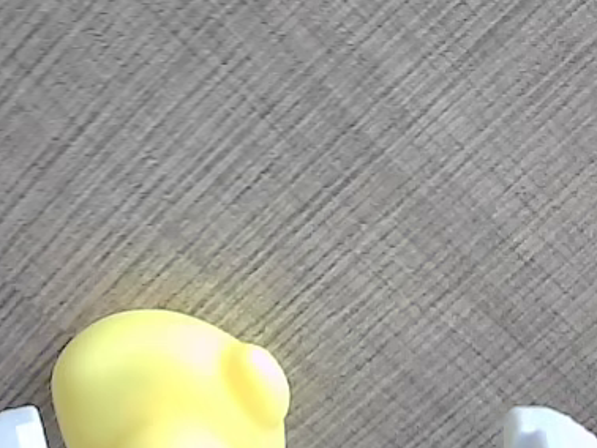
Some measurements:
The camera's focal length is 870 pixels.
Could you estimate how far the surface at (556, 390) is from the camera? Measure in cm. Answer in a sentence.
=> Along the camera's viewing axis, the surface at (556, 390) is 11.7 centimeters out.
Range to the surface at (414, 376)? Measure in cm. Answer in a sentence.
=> The surface at (414, 376) sits 11.4 centimeters from the camera.
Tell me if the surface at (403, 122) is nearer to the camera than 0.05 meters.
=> nope
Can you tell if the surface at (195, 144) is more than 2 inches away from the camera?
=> yep
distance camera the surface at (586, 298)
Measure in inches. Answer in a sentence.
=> Looking through the camera, the surface at (586, 298) is about 4.4 inches away.
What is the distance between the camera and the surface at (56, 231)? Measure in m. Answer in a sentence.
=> Along the camera's viewing axis, the surface at (56, 231) is 0.102 meters out.
